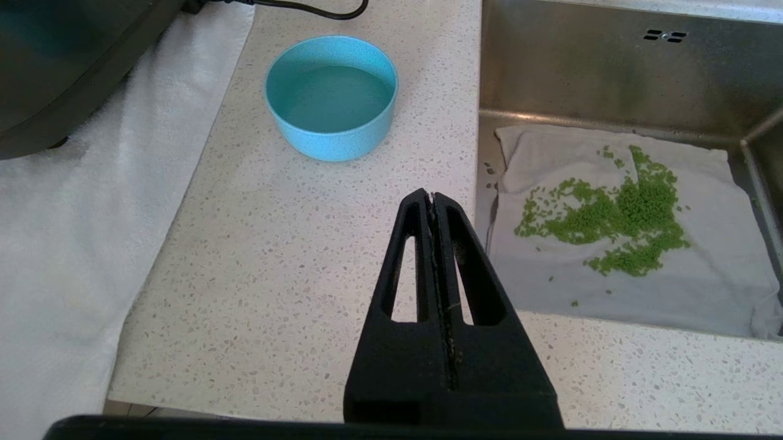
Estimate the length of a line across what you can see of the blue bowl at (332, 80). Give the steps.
Physical size ≈ 11.5 cm
Edge pixels: (318, 158), (341, 35)
Size in the image = √((341 - 318)² + (158 - 35)²) = 125 px
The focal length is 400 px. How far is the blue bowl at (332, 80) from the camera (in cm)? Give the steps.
Distance = focal length · physical size / size in the image = 400 · 11.5 / 125 = 36.8 cm
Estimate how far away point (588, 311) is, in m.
0.558
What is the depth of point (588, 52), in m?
0.569
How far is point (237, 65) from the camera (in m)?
0.410
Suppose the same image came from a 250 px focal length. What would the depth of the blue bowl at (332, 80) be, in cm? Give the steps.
Distance = focal length · physical size / size in the image = 250 · 11.5 / 125 = 23.0 cm
